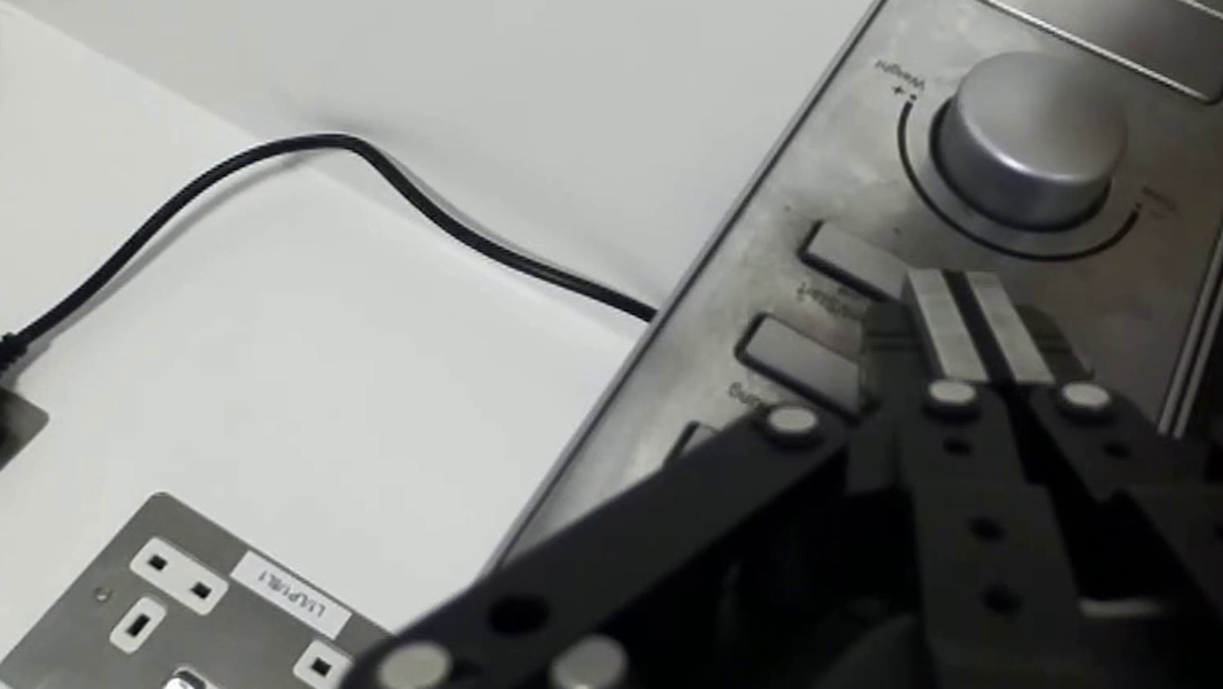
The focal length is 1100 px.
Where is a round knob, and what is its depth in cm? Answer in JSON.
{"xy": [1027, 140], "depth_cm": 18.9}
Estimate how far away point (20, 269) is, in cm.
50.8
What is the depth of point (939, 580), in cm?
9.2
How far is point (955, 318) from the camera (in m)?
0.155
